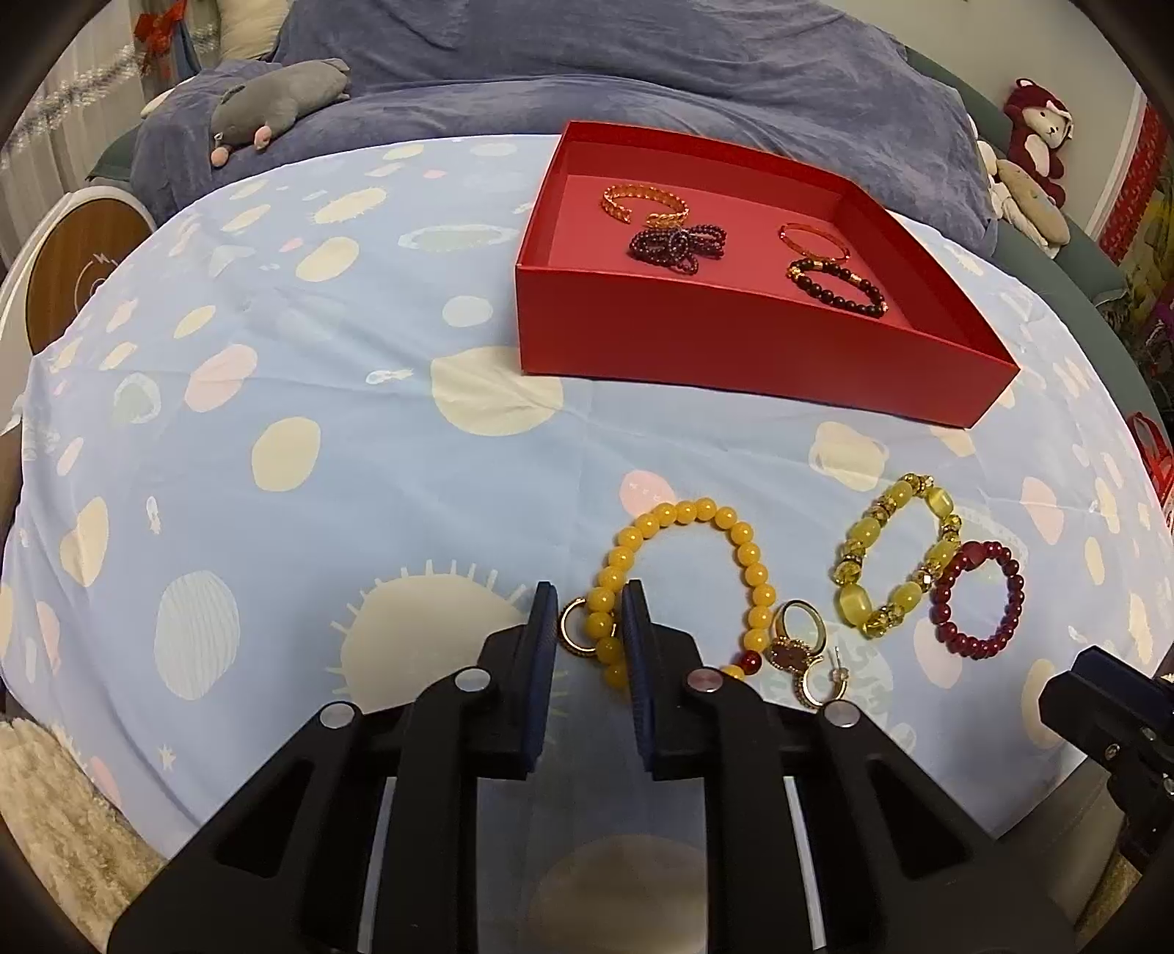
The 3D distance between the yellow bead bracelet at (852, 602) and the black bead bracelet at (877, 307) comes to 19.9 cm.
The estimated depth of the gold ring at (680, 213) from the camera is 27.1 cm.
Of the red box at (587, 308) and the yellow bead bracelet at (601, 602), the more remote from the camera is the red box.
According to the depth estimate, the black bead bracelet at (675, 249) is 22.8 cm from the camera.
